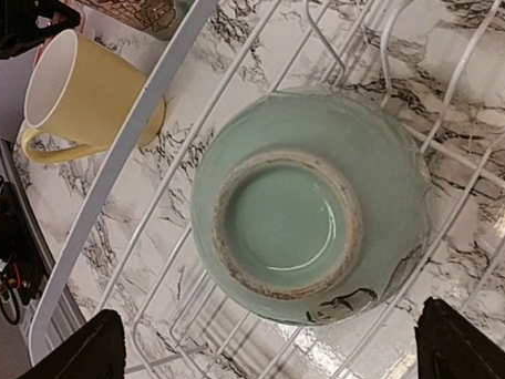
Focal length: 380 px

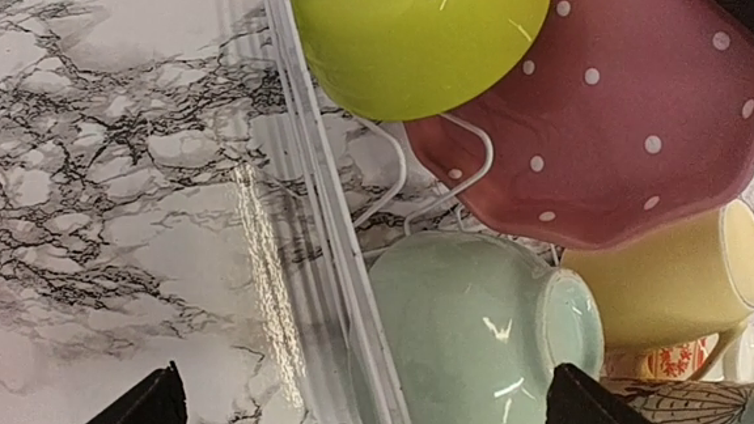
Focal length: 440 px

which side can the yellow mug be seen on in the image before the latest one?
Left.

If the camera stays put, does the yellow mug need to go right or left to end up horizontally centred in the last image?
Left.

